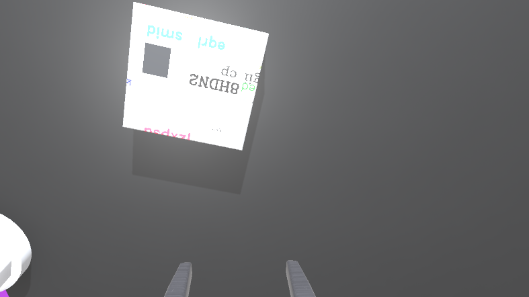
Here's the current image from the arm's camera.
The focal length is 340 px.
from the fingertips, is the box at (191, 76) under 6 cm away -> no
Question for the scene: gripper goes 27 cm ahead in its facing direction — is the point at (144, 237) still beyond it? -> no
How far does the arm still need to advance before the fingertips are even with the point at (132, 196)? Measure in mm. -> It's 159 mm.
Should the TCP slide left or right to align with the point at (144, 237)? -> Hmm, left.
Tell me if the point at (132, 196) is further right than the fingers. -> no
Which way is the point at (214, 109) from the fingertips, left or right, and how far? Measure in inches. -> My estimate is 0.7 in to the left.
